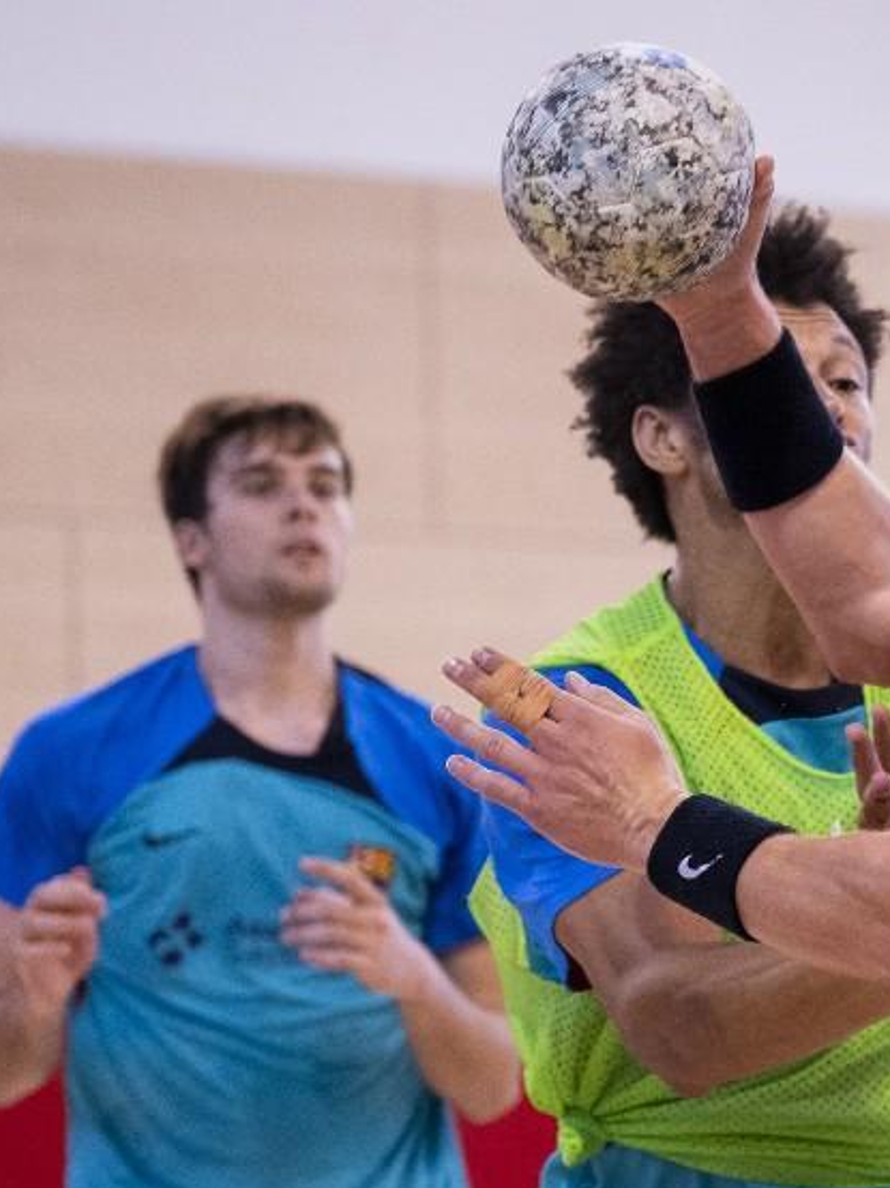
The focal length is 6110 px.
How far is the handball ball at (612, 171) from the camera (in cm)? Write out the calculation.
Opposite edges: (498, 171), (754, 171)
True size: about 22.6 cm
Size in pixels = 754 - 498 = 256 px
Distance = focal length * true size / size in pixels = 6110 * 22.6 / 256 = 539.4 cm
